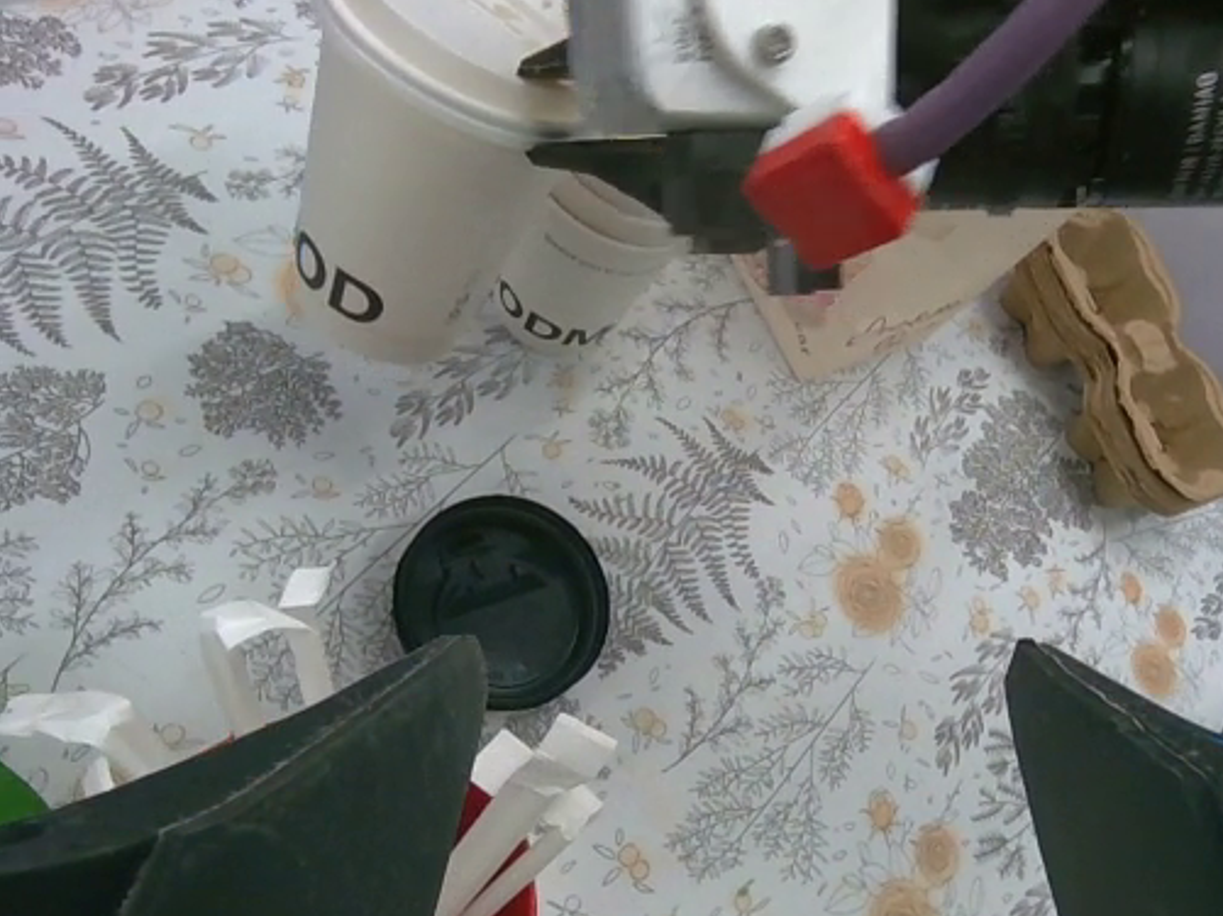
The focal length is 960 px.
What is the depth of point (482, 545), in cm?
42.0
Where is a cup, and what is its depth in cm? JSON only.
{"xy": [423, 189], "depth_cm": 29.0}
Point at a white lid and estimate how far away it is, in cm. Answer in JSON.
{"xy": [450, 23], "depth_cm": 27.5}
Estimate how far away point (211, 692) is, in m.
0.368
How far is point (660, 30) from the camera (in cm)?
13.2
